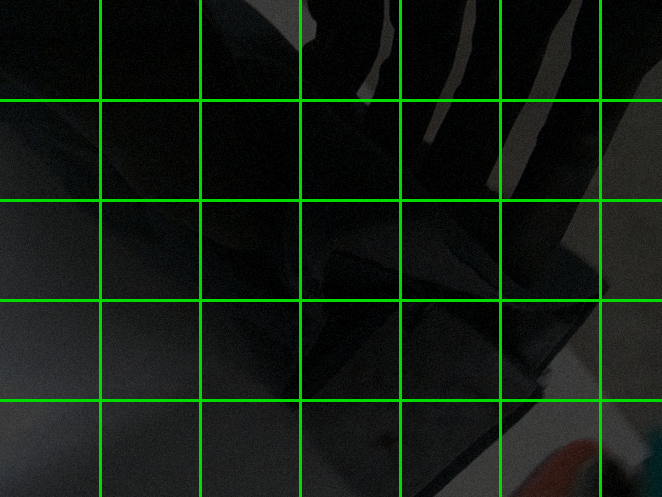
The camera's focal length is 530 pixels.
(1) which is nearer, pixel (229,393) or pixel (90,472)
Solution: Pixel (90,472).
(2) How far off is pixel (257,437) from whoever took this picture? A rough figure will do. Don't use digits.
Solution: Twelve inches.
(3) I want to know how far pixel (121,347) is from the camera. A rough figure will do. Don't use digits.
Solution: Eleven inches.
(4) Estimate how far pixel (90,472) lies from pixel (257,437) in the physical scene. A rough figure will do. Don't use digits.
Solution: Four inches.
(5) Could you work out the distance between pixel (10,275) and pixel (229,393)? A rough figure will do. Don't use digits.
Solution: Five inches.
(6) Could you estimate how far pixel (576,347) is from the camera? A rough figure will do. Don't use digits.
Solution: Twenty-six inches.
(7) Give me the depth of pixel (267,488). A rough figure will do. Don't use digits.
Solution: Eleven inches.
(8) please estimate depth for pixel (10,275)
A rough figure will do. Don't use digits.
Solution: Ten inches.
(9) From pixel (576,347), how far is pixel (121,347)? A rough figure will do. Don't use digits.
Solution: Twenty-three inches.
